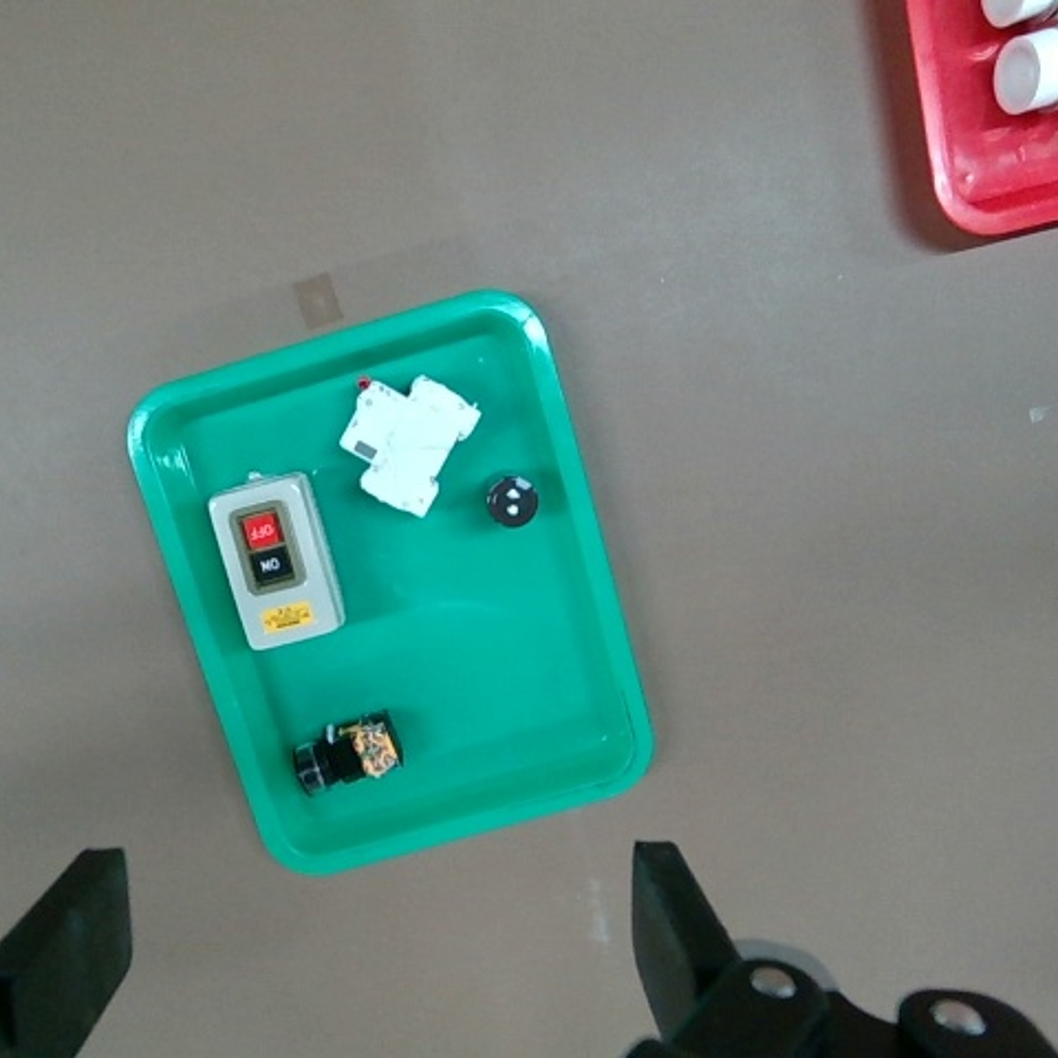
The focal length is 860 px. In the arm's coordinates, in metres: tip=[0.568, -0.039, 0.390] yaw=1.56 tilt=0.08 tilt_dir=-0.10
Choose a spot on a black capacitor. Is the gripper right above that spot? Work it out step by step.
Black capacitor: pixel (512, 501)
Spot straight below the gripper: (427, 533)
Error right in the picture: about 0.051 m
Error up in the picture: about 0.027 m
Picture right, in the arm's axes = (cos(yaw), sin(yaw)) = (cos(1.56), sin(1.56)) = (0.011, 1.000)
Picture up, in the arm's axes = (-sin(yaw), cos(yaw)) = (-1.000, 0.011)
Move = error right * picture right + error up * picture up = 0.051 * (0.011, 1.000) + 0.027 * (-1.000, 0.011) = (-0.026, 0.051) m
Target = tip + move = (0.568, -0.039) + (-0.026, 0.051) = (0.542, 0.012) m
Length of the move = sqrt((-0.026)^2 + 0.051^2) = 0.057 m
Lined up (within 0.02 m)? 0.057 >= 0.02, so no
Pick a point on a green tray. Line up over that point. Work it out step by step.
Green tray: pixel (483, 633)
Spot straight below the gripper: (427, 533)
Error right in the picture: about 0.036 m
Error up in the picture: about -0.068 m
Picture right, in the arm's axes = (cos(yaw), sin(yaw)) = (cos(1.56), sin(1.56)) = (0.011, 1.000)
Picture up, in the arm's axes = (-sin(yaw), cos(yaw)) = (-1.000, 0.011)
Move = error right * picture right + error up * picture up = 0.036 * (0.011, 1.000) + (-0.068) * (-1.000, 0.011) = (0.068, 0.035) m
Target = tip + move = (0.568, -0.039) + (0.068, 0.035) = (0.636, -0.004) m
Length of the move = sqrt(0.068^2 + 0.035^2) = 0.076 m
Lined up to begin with (within 0.02 m)? 0.076 >= 0.02, so no
